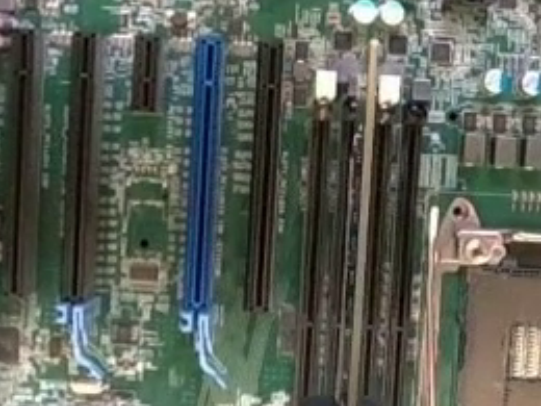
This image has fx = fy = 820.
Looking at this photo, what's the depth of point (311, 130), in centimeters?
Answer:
27.3cm
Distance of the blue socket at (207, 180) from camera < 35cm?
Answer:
yes
